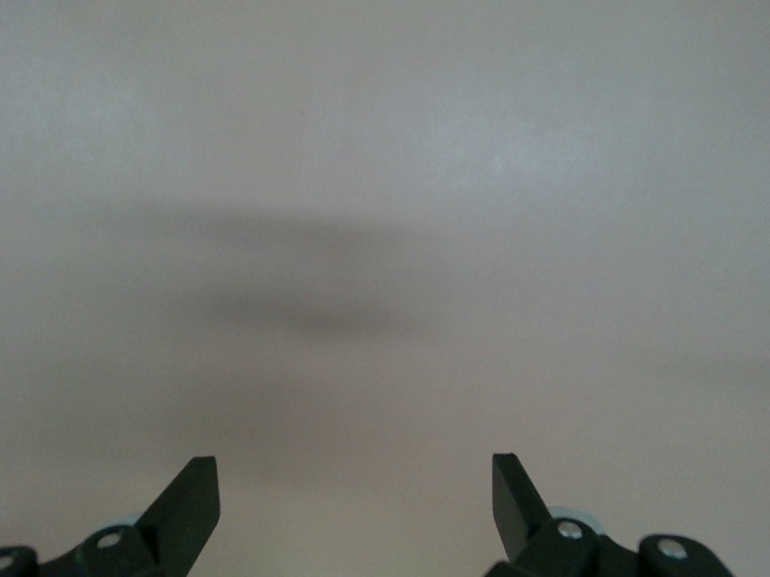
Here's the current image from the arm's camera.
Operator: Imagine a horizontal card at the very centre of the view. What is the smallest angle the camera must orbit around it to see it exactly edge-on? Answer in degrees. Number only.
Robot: 77
